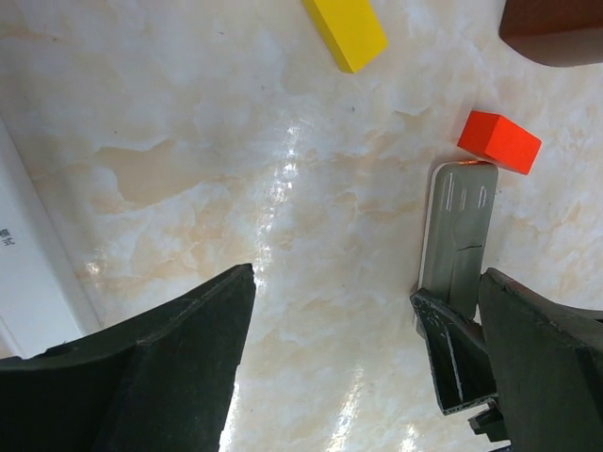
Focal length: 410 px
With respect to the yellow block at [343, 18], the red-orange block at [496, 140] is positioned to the right in the frame.
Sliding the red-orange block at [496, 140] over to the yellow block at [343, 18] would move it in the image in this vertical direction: up.
